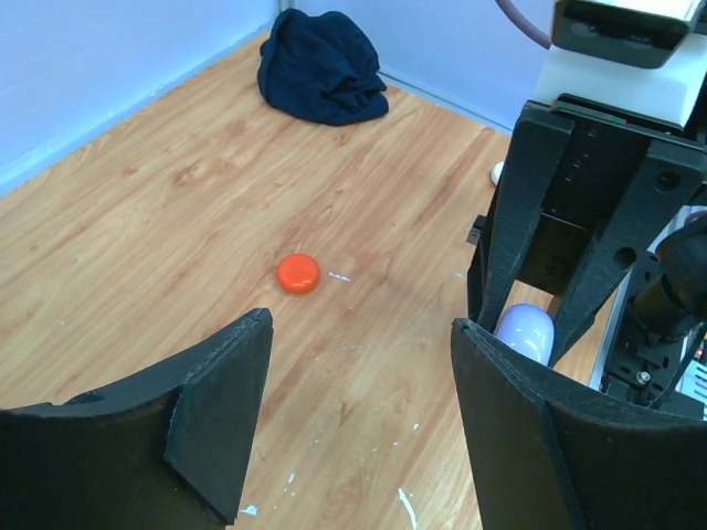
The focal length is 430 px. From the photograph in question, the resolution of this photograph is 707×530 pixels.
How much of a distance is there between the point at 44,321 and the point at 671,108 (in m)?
0.542

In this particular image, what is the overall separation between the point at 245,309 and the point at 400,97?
451mm

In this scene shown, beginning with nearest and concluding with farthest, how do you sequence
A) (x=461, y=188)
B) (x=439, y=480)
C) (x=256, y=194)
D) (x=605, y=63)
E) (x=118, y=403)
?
(x=118, y=403)
(x=605, y=63)
(x=439, y=480)
(x=256, y=194)
(x=461, y=188)

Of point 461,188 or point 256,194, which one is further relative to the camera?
point 461,188

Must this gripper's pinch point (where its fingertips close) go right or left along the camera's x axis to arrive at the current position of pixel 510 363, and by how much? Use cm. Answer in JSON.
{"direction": "right", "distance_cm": 3.5}

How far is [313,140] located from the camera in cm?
63.7

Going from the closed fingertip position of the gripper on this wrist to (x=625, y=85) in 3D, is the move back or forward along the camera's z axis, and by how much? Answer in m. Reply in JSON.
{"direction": "forward", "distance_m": 0.018}

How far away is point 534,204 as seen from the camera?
18.2cm

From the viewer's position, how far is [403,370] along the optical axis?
45.1cm

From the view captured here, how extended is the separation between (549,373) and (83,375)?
0.458 metres

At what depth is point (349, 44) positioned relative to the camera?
0.657 m

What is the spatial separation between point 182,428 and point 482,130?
2.280 feet

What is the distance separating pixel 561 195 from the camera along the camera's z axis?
196 millimetres

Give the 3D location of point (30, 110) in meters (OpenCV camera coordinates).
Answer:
(-0.420, -0.201, 0.543)

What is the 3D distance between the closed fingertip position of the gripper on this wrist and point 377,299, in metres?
0.347

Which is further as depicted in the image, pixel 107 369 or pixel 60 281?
pixel 60 281

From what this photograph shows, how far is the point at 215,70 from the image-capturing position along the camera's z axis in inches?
28.11

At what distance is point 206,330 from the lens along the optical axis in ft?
1.496

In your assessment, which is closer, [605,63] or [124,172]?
[605,63]

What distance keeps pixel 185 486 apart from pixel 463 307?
0.446 m

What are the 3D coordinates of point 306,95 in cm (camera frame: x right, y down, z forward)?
(-8.0, -25.8, 64.0)

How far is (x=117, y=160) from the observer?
580 millimetres

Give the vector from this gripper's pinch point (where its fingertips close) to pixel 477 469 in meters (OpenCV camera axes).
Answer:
(0.031, 0.034, -0.038)

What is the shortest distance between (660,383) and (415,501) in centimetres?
29.4

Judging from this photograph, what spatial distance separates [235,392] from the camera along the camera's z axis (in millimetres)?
111

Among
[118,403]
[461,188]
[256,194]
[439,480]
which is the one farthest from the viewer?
[461,188]

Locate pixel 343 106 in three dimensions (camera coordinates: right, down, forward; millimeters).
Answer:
(-26, -248, 657)
